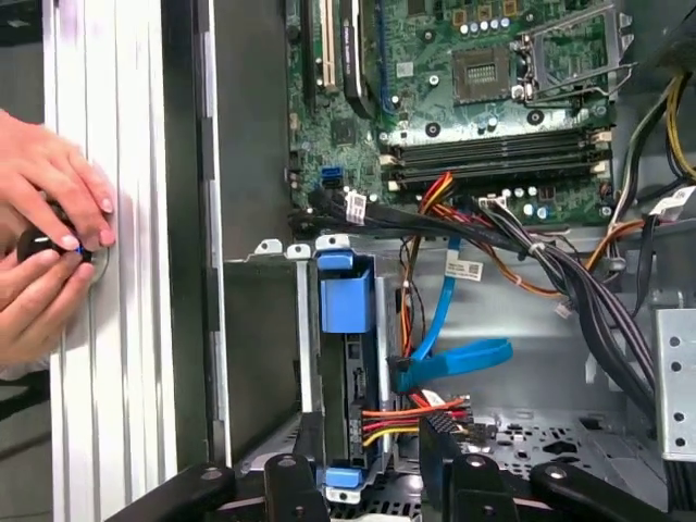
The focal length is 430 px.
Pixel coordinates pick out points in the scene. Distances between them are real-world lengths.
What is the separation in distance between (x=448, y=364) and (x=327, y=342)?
71mm

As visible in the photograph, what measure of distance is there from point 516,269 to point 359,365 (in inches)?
6.87

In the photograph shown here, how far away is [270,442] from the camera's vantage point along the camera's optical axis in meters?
0.273

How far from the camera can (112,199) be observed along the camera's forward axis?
43.5cm

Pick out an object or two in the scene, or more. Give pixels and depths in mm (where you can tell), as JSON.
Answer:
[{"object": "disk", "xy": [346, 310], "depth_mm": 209}, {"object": "blue flat wire", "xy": [447, 353]}]

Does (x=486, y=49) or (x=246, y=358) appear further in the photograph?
(x=486, y=49)

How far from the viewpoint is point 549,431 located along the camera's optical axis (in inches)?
12.28

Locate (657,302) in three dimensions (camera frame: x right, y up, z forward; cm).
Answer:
(17.4, -2.1, 23.8)

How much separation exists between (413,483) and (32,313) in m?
0.362

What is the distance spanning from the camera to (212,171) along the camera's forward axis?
0.711 feet

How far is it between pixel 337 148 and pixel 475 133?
11.0cm

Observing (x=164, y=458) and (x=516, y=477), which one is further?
(x=164, y=458)

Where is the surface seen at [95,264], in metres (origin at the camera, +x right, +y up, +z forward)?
(-0.251, 0.001, 0.430)

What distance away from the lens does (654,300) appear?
0.241 m

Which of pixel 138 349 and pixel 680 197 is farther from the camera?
pixel 138 349

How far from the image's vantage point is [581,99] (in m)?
0.303

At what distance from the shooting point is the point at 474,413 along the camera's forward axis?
342 millimetres

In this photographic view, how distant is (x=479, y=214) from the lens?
11.04 inches
